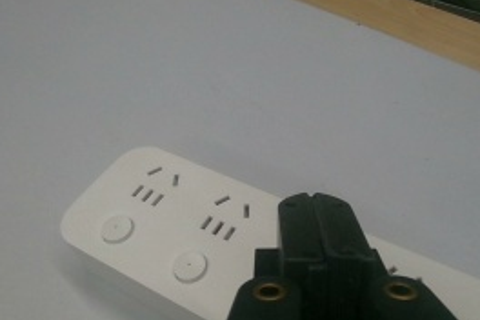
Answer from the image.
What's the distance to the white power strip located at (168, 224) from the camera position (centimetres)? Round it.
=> Approx. 18 cm.
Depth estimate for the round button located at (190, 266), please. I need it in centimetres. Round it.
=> Approx. 17 cm.
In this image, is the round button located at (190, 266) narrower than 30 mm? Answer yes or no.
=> Yes.
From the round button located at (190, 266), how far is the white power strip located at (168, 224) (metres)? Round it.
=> Approx. 0.03 m.
